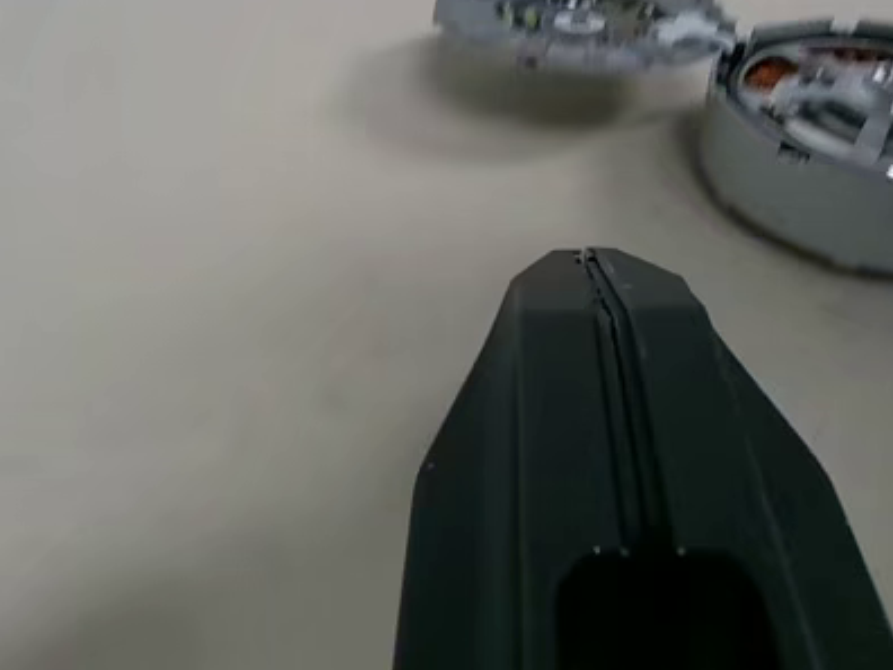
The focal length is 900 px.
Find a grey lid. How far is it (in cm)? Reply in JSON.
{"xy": [578, 19], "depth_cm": 26.8}
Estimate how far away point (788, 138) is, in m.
0.203
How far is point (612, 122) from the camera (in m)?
0.256
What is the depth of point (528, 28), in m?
0.255
